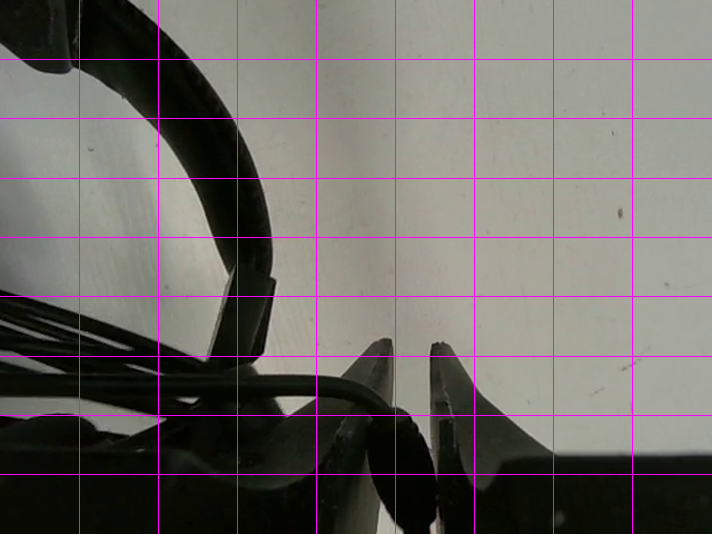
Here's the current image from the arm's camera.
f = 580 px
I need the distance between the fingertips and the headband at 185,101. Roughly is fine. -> Measured at the fingertips, my distance to the headband at 185,101 is 3 inches.
